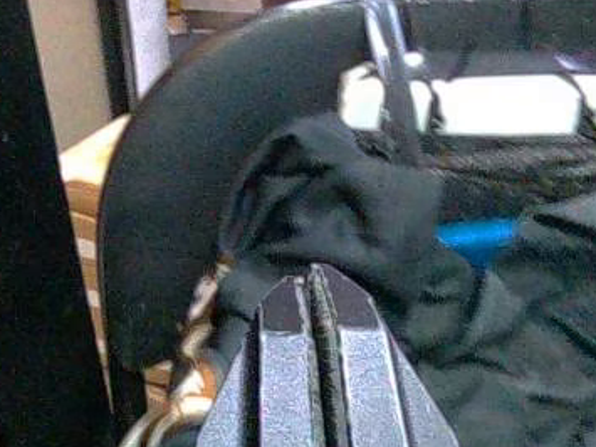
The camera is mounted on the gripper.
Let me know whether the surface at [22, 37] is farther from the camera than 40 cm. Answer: no
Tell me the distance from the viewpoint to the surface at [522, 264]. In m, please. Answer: Approximately 0.298 m.
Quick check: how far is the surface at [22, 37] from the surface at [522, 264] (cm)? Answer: The distance is about 22.4 cm.
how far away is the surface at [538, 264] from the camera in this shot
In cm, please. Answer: Looks like 29.8 cm.
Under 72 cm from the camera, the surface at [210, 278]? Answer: yes
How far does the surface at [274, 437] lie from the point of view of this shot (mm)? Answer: Somewhere near 73 mm.
